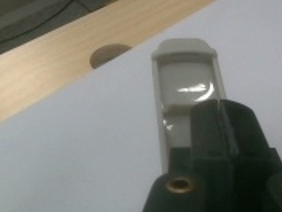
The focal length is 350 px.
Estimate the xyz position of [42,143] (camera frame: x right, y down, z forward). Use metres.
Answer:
(-0.070, 0.027, 0.263)

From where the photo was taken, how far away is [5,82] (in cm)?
34.1

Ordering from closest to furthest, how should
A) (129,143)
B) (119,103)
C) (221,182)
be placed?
(221,182) < (129,143) < (119,103)

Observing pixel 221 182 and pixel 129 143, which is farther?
pixel 129 143

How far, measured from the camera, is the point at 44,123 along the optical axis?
0.907 feet

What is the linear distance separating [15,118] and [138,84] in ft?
0.33

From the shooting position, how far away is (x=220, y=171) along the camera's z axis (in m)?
0.08

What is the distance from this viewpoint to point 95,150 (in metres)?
0.26

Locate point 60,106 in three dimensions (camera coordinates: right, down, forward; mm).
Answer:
(-63, 1, 288)

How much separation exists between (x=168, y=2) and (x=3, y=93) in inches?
8.65

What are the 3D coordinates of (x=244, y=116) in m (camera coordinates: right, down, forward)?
(0.031, 0.003, 0.102)

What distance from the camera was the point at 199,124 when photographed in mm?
98

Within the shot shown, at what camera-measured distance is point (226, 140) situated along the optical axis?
89mm

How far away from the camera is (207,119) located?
103mm

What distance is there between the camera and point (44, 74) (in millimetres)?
348

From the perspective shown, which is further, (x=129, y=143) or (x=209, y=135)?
(x=129, y=143)

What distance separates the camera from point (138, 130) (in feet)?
0.88

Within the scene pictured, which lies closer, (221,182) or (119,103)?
(221,182)

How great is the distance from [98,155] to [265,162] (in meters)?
0.19

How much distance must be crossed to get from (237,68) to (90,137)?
147mm

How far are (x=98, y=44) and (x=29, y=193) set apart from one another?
18.9cm

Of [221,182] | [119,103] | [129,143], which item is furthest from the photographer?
[119,103]

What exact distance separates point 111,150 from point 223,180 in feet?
0.60
